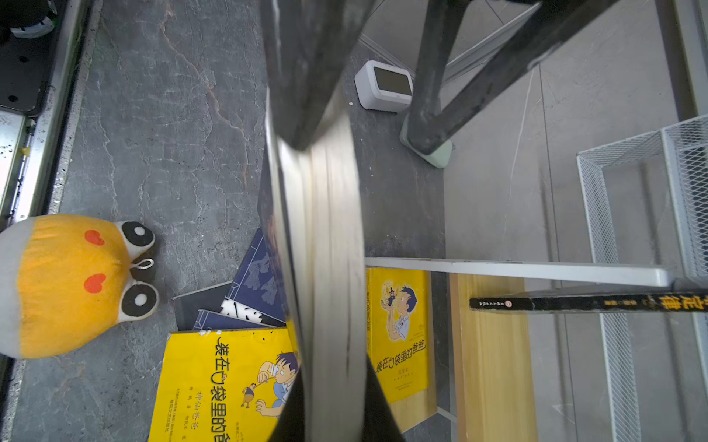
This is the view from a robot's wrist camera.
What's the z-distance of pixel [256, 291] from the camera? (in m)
around 0.335 m
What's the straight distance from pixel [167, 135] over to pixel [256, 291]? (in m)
around 0.222 m
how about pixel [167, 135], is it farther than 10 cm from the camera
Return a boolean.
true
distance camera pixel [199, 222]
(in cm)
around 33.0 cm
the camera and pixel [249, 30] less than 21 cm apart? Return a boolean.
false
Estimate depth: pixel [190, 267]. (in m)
around 0.319 m
